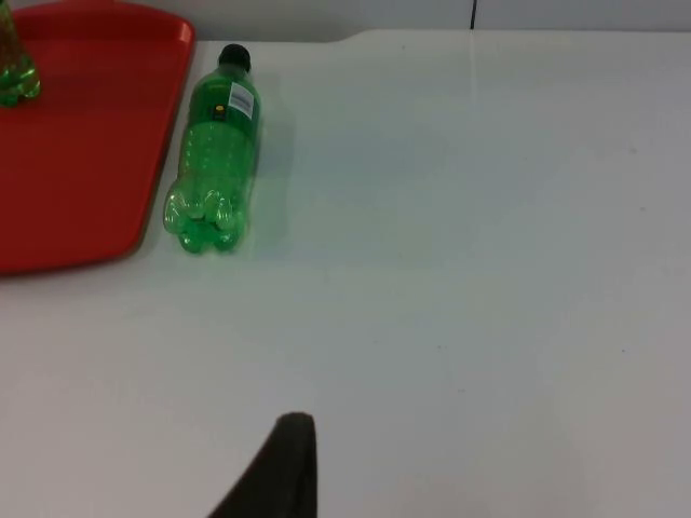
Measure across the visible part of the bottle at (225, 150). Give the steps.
Actual span ≈ 5.9 cm
Opposite edges: (181, 144), (255, 154)
Span in the image = √((255 − 181)² + (154 − 144)²) = 75 px
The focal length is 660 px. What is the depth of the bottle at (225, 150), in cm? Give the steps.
Distance = focal length × actual span / span in the image = 660 × 5.9 / 75 = 51.9 cm
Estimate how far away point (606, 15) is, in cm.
69.5
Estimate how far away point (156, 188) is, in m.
0.560
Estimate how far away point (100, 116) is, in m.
0.630
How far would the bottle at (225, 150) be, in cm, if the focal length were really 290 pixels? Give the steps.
Distance = focal length × actual span / span in the image = 290 × 5.9 / 75 = 22.8 cm
